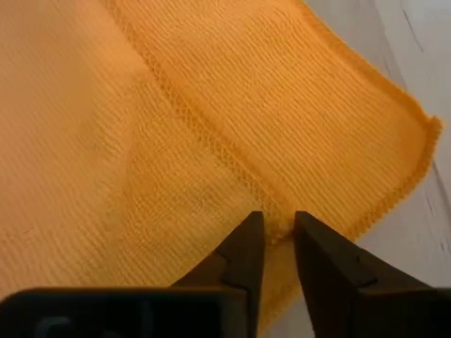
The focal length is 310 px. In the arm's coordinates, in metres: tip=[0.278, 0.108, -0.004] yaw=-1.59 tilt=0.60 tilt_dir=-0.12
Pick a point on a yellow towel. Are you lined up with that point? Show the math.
Yellow towel: pixel (163, 115)
Spot straight below the gripper: (282, 223)
Gap right in the image ≈ -0.047 m
Gap up in the image ≈ 0.042 m
Image right, in the arm's axes = (cos(yaw), sin(yaw)) = (cos(-1.59), sin(-1.59)) = (-0.019, -1.000)
Image up, in the arm's axes = (-sin(yaw), cos(yaw)) = (1.000, -0.019)
Move = gap right * image right + gap up * image up = -0.047 * (-0.019, -1.000) + 0.042 * (1.000, -0.019) = (0.043, 0.046) m
New position = tip + move = (0.278, 0.108) + (0.043, 0.046) = (0.321, 0.154) m
Distance to move = sqrt(0.043^2 + 0.046^2) = 0.063 m
Lined up (within 0.02 m)? 0.063 >= 0.02, so no
